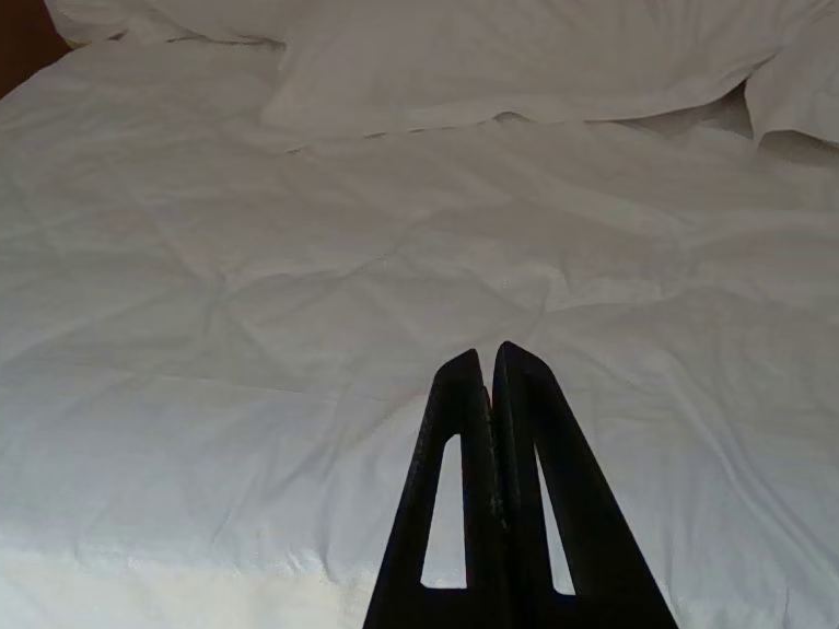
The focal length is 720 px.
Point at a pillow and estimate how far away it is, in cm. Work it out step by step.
Pixel: (397, 63)
Endpoints: (281, 68), (754, 68)
Span in the image = 754 − 281 = 473 px
True span ≈ 60.3 cm
Depth = focal length × true span / span in the image = 720 × 60.3 / 473 = 91.8 cm
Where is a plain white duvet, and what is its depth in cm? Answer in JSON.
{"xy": [81, 362], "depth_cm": 60.8}
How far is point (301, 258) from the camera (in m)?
0.717
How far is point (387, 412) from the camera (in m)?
0.554
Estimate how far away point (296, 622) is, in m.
0.511
